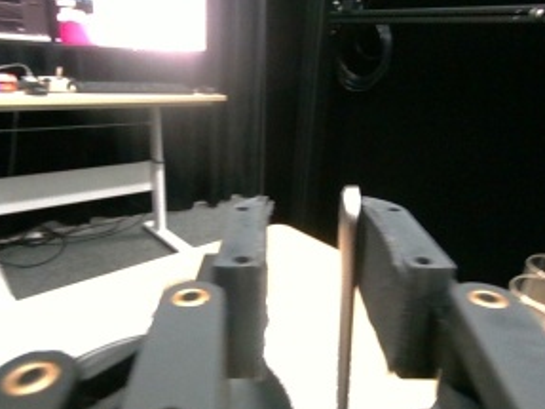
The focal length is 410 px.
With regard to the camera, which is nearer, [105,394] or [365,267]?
[105,394]

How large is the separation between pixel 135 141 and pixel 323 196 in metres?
0.994

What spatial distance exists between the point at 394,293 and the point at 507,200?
127.0 centimetres

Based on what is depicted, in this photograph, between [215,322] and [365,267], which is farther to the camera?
[365,267]

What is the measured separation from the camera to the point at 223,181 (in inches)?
99.87

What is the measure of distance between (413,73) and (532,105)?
380 millimetres

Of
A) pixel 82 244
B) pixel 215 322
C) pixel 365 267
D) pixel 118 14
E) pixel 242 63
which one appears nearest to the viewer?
pixel 215 322

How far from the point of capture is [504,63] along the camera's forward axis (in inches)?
44.20

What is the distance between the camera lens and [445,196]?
1.314 meters

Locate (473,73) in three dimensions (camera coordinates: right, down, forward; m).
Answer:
(0.583, -0.379, 1.188)

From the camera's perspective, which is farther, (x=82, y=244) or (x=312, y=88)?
(x=82, y=244)

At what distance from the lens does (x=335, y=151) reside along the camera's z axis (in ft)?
5.383

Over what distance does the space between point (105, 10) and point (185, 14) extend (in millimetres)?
325

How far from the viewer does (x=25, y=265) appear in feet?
5.611

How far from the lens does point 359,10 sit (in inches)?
53.11

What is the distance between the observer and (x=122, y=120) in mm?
1955

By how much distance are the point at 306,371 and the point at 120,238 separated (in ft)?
5.864

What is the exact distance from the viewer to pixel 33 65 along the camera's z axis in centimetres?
162.4

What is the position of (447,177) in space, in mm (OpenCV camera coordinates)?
(553, -84, 1300)

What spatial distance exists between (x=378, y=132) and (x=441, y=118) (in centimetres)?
24.1

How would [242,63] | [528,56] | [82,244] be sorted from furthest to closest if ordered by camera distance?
[242,63] > [82,244] > [528,56]

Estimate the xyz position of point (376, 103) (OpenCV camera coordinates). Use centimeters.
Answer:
(37.0, -35.6, 146.0)

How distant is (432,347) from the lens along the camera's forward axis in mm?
76
